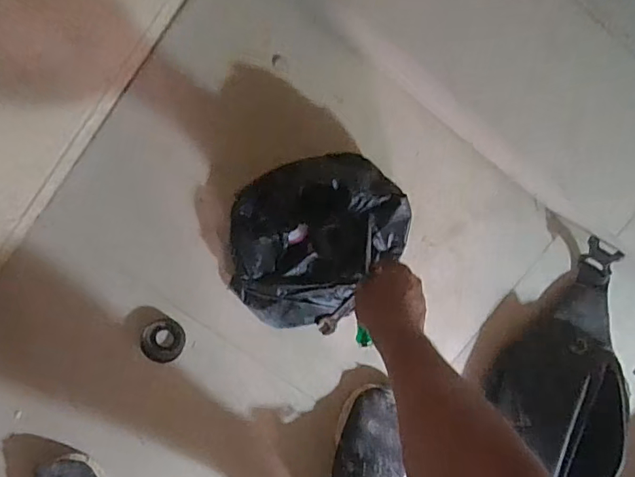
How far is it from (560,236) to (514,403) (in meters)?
0.244

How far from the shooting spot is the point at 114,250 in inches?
26.32

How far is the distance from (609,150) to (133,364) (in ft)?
2.200

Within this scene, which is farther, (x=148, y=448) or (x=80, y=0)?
(x=148, y=448)

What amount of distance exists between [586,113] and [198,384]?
611mm

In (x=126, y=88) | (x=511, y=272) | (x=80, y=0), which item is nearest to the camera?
(x=80, y=0)

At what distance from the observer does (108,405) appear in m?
0.694

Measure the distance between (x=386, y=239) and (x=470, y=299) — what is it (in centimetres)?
15.8

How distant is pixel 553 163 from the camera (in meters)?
0.556

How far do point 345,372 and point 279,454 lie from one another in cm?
16.0

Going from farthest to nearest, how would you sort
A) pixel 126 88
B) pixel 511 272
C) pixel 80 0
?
1. pixel 511 272
2. pixel 126 88
3. pixel 80 0

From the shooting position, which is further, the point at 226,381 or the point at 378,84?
the point at 226,381

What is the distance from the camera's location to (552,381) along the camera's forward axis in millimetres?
665

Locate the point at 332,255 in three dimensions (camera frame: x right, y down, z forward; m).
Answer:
(0.020, 0.023, 0.663)

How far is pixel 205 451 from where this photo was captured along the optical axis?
73.0 centimetres

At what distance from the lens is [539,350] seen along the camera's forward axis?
0.688 meters

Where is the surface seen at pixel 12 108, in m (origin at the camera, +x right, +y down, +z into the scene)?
(-0.281, -0.120, 0.451)

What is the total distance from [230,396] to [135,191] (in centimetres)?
32.2

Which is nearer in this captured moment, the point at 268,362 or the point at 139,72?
the point at 139,72

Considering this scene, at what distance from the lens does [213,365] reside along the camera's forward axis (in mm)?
705

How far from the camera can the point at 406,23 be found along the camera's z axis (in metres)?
0.598

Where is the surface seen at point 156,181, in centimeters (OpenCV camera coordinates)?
(-21.9, -7.8, 66.4)

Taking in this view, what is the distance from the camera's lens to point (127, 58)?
594mm
